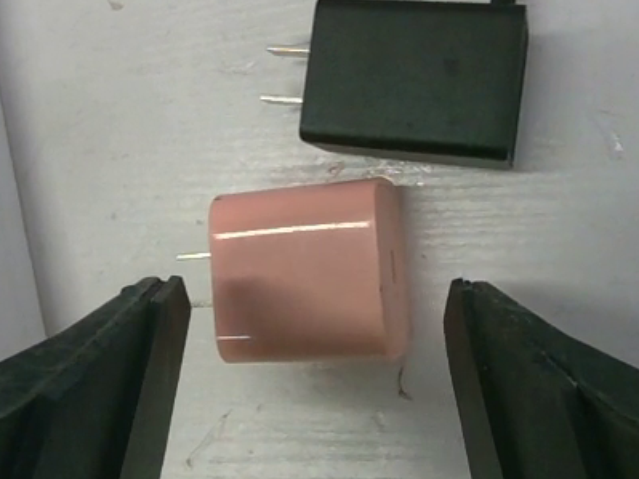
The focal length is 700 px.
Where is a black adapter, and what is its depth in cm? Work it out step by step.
Pixel: (413, 84)
Edge pixels: (308, 66), (520, 87)
Size in pixels = sqrt((520 - 308)^2 + (87 - 66)^2) = 213 px
Physical size ≈ 4.8 cm
Depth = focal length * physical size / size in pixels = 700 * 4.8 / 213 = 15.8 cm
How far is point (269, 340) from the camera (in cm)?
16.1
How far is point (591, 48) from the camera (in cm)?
16.8
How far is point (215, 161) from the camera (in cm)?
19.7
